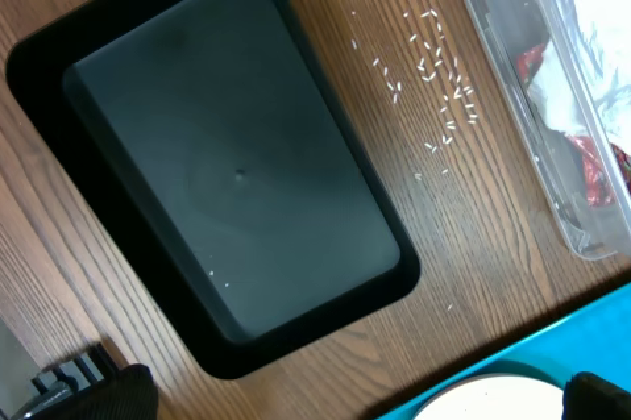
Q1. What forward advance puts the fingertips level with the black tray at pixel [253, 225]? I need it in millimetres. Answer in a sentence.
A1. In the gripper's forward direction, the gap from the tips to the black tray at pixel [253, 225] measures 237 millimetres.

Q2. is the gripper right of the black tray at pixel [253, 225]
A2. yes

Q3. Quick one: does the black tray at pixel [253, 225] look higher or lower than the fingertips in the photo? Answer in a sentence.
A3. In the photo, the black tray at pixel [253, 225] appears higher than the fingertips.

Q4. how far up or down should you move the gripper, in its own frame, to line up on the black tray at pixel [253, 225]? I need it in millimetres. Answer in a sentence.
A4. The up/down move of the end effector in its own frame that lines it up with the black tray at pixel [253, 225] is 68 millimetres down.

